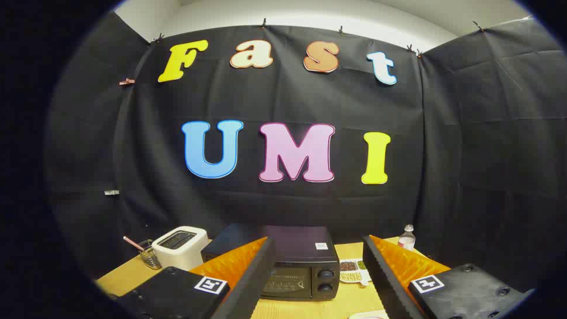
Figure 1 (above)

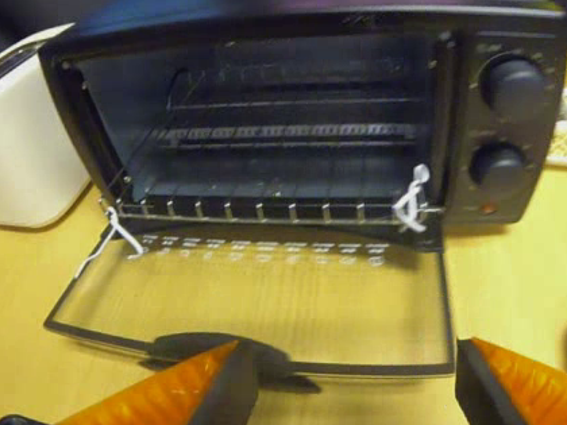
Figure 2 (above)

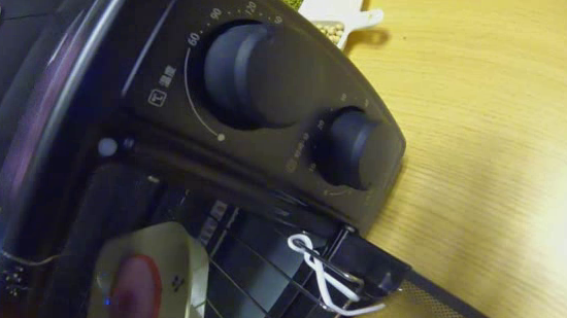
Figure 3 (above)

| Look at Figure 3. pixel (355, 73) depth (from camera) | 6 inches. |
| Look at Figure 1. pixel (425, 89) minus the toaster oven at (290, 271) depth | 24 inches. |
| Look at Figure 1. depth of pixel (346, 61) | 37 inches. |
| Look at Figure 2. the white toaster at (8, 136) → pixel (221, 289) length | 9 inches. |
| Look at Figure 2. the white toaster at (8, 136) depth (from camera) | 13 inches. |
